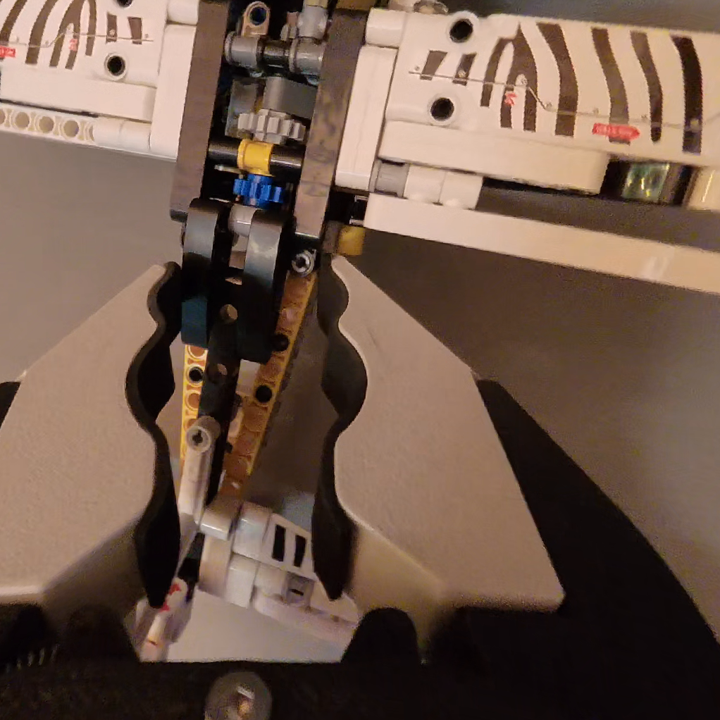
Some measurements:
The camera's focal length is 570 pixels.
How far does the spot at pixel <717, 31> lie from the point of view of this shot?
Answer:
25.6 cm
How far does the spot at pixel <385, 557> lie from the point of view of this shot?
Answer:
7.1 cm
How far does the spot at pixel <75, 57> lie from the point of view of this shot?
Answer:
12.6 cm
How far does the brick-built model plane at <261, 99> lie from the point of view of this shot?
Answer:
13.4 cm
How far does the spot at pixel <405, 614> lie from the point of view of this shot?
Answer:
6.4 cm
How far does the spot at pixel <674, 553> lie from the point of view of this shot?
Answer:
21.9 cm
